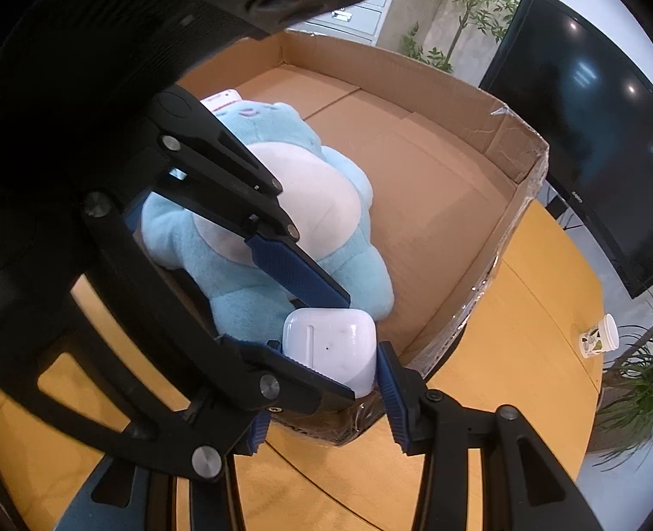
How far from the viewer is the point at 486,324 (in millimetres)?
268

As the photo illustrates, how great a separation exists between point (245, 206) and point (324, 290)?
0.05 m

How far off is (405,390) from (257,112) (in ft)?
0.58

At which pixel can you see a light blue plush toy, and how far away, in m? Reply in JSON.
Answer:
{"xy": [296, 203], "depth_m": 0.135}

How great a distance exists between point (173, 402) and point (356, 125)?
33.3 cm

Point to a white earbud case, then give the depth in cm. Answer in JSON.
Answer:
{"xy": [330, 345], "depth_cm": 11.1}

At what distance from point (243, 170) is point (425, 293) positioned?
0.16 metres

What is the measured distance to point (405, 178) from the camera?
242 mm

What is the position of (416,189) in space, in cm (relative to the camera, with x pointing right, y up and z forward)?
(8.6, 7.3, 23.5)

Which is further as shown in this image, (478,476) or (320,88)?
(320,88)

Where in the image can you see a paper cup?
(599, 339)

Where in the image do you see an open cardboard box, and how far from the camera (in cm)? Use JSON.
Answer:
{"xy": [478, 288], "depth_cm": 12.7}

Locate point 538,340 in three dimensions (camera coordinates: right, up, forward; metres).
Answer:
(0.304, -0.104, 0.276)

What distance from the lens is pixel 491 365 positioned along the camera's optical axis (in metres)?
0.24

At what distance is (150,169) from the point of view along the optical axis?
6.3cm

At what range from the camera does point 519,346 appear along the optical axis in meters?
0.26

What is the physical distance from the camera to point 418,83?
0.852ft

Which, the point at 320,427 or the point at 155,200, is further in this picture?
the point at 155,200

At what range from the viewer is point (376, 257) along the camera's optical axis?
6.25 inches

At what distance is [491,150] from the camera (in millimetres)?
250

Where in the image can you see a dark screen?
(589,117)

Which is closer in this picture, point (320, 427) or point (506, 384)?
point (320, 427)
